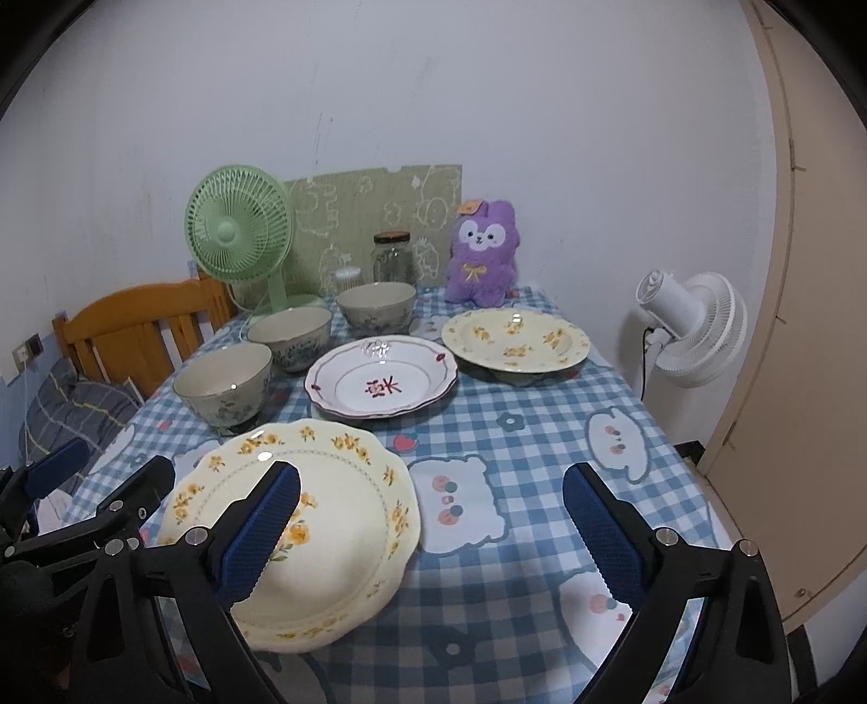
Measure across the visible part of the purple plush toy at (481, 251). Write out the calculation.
True size ~ 12.1 cm
Opposite edges: (451, 249), (514, 255)
Size in the image = sqrt((514 - 451)**2 + (255 - 249)**2) = 63 px
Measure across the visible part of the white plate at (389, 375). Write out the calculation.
True size ~ 17.1 cm
Opposite edges: (305, 388), (456, 366)
Size in the image = sqrt((456 - 305)**2 + (388 - 366)**2) = 153 px
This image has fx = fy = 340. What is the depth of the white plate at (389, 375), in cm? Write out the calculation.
Distance from the camera = focal length * true size / size in the image = 340 * 17.1 / 153 = 38.0 cm
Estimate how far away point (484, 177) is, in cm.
60.4
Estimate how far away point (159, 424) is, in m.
0.342
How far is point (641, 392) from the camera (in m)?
0.691
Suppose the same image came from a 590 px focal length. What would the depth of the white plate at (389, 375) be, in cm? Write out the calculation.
Distance from the camera = focal length * true size / size in the image = 590 * 17.1 / 153 = 65.9 cm
